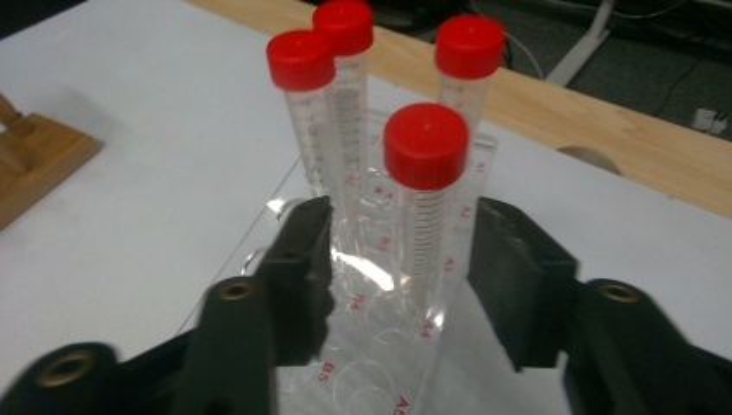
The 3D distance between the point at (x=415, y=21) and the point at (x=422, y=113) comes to 63 inches.
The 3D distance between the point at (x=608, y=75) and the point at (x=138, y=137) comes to 58 inches.
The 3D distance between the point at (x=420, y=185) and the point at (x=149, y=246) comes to 8 inches.
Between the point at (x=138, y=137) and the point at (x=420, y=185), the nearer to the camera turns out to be the point at (x=420, y=185).
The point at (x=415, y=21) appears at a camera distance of 59 inches.
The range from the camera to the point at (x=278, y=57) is 4 inches.
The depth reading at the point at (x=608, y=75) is 50 inches.
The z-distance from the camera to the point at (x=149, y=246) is 9 inches.
